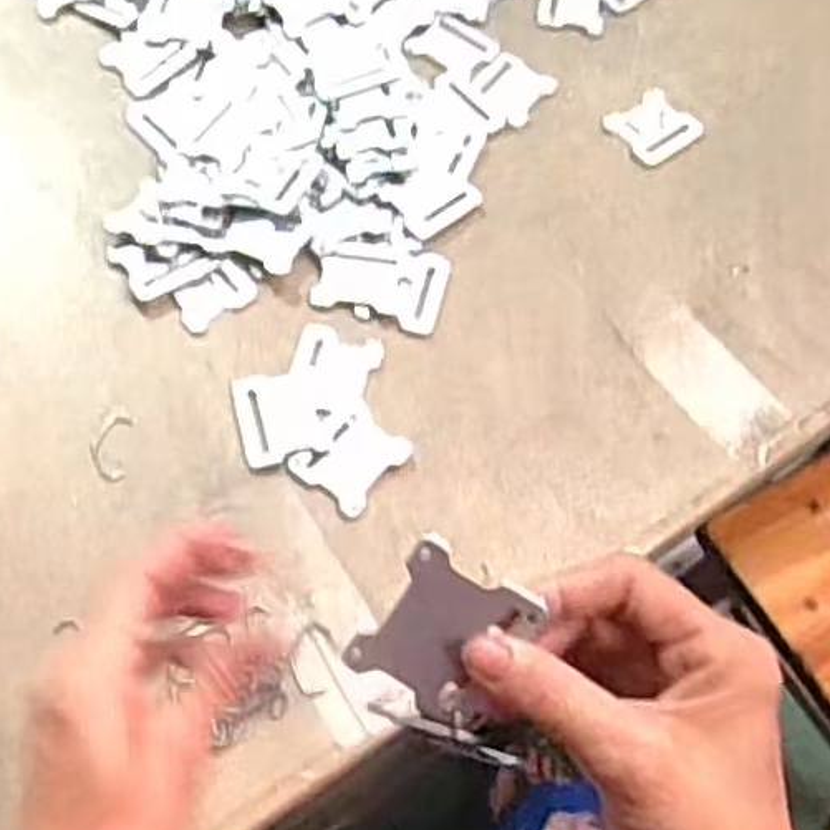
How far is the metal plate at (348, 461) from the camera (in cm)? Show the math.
Opposite edges: (365, 404), (296, 482)
Real size ≈ 5.2 cm
Size in pixels = sqrt((365 - 296)^2 + (482 - 404)^2) = 104 px
Focal length ≈ 1040 px
Distance from the camera = focal length * real size / size in pixels = 1040 * 5.2 / 104 = 52.0 cm
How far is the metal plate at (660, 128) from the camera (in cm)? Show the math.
Opposite edges: (602, 120), (705, 126)
Real size ≈ 6.5 cm
Size in pixels = sqrt((705 - 602)^2 + (126 - 120)^2) = 103 px
Distance from the camera = focal length * real size / size in pixels = 1040 * 6.5 / 103 = 65.6 cm
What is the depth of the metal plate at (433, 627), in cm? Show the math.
Opposite edges: (512, 587), (425, 716)
Real size ≈ 4.7 cm
Size in pixels = sqrt((512 - 425)^2 + (716 - 587)^2) = 156 px
Distance from the camera = focal length * real size / size in pixels = 1040 * 4.7 / 156 = 31.3 cm
